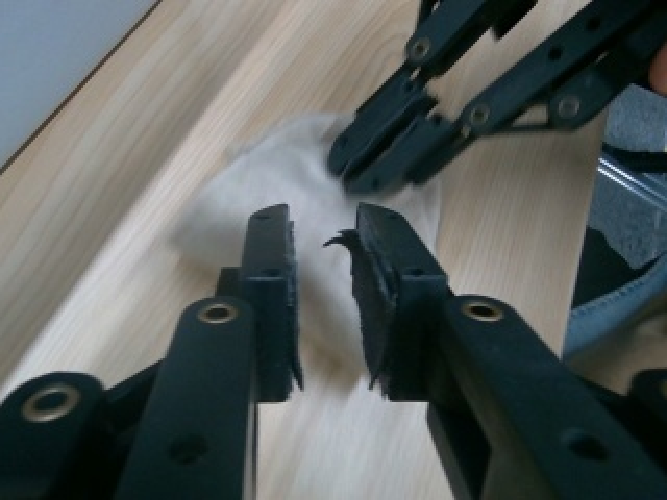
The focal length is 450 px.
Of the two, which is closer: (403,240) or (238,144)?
(403,240)

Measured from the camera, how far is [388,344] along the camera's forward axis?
0.08 m

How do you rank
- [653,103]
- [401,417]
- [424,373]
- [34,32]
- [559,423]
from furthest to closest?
1. [653,103]
2. [401,417]
3. [34,32]
4. [424,373]
5. [559,423]

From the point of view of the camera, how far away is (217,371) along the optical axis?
0.201 ft

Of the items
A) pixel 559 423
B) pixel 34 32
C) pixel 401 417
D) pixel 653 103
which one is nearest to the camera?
pixel 559 423

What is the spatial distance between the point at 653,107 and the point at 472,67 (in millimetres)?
1566

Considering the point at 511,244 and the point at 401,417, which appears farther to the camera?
the point at 511,244

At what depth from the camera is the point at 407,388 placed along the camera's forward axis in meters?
0.09

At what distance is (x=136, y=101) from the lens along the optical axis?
0.17m

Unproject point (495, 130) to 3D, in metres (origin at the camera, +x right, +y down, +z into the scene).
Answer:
(0.048, -0.036, 0.140)

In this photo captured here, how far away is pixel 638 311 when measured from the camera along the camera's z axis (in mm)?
296

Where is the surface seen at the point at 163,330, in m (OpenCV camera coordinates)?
(-0.057, 0.027, 0.147)

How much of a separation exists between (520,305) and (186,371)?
0.17 metres

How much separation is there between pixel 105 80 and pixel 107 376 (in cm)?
11.5

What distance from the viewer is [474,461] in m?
0.07

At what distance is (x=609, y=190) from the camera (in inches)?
49.99

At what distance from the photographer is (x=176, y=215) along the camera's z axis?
6.41 inches

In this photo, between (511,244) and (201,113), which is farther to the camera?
(511,244)

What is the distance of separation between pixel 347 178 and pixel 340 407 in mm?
79

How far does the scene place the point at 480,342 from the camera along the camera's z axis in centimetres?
6.9

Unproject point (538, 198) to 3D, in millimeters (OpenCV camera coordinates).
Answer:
(95, -24, 220)

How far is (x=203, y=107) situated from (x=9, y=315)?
0.346ft

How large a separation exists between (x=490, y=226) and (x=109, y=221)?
0.514ft
